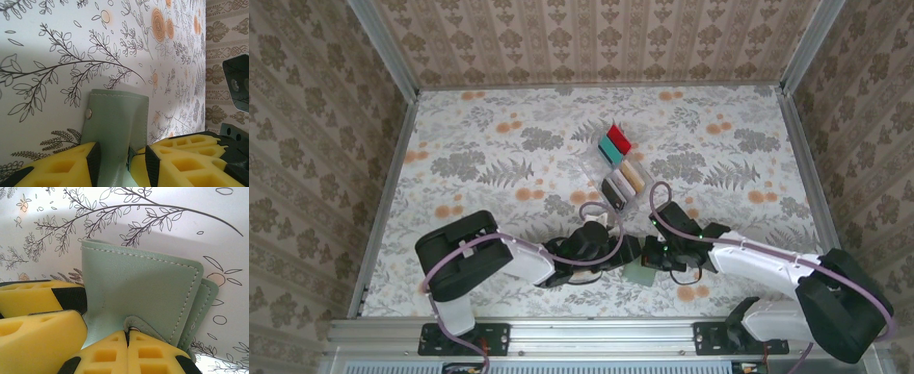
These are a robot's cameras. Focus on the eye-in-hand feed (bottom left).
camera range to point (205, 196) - 72 mm
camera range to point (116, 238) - 97 mm
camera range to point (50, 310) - 102 mm
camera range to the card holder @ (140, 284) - 89 mm
